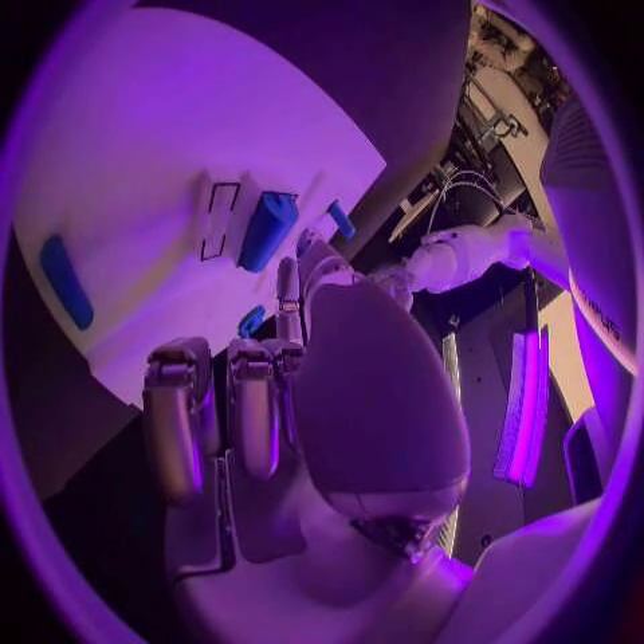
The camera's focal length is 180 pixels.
Of pixel [226, 260] and pixel [161, 258], which has the smaller depth?
Options: pixel [161, 258] | pixel [226, 260]
Answer:
pixel [161, 258]
Give me the depth of pixel [362, 183].
Options: 14.4 cm | 44.5 cm | 25.3 cm
Answer:
25.3 cm
How far into the scene is pixel [309, 185], counting from the camera?
Options: 67.4 cm | 27.2 cm | 42.9 cm | 17.3 cm
Answer:
17.3 cm
Distance of pixel [211, 236] relative to pixel [448, 324]?
Options: 304.6 cm | 162.0 cm
Answer:
304.6 cm
